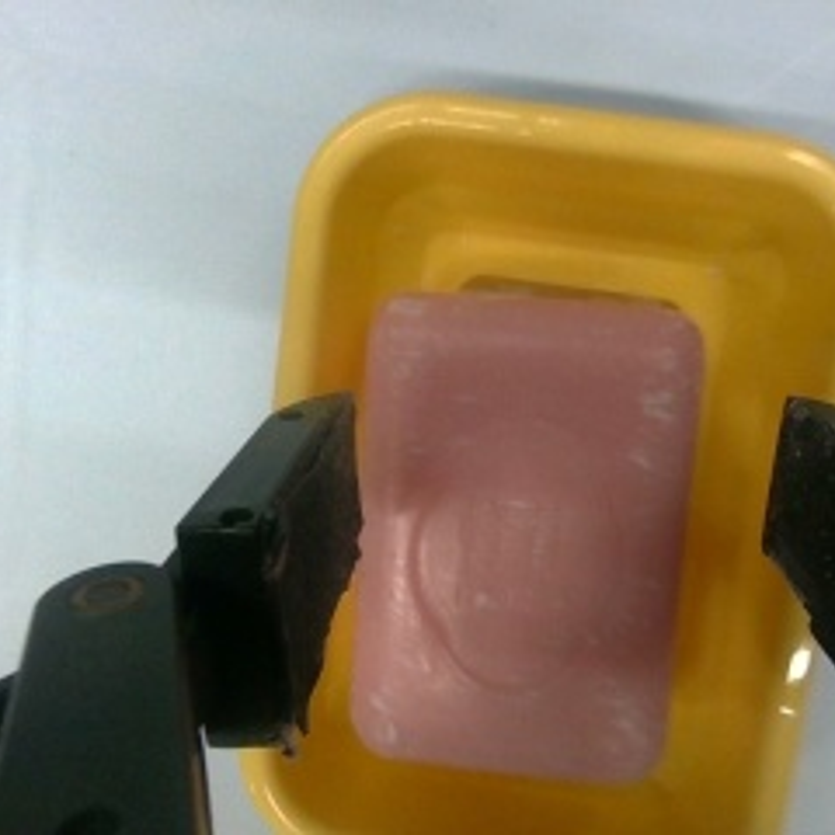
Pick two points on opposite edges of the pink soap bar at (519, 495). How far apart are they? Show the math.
Actual size ≈ 7.6 cm
Opposite edges: (491, 769), (540, 295)
Size in the image = √((540 − 491)² + (769 − 295)²) = 477 px
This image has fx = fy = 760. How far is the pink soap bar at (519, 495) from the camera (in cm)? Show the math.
Depth = focal length × actual size ÷ size in the image = 760 × 7.6 ÷ 477 = 12.1 cm
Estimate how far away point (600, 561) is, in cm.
11.4
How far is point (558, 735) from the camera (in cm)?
11.9
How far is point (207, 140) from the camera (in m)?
0.152
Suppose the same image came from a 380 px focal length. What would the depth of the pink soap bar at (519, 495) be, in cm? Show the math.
Depth = focal length × actual size ÷ size in the image = 380 × 7.6 ÷ 477 = 6.1 cm
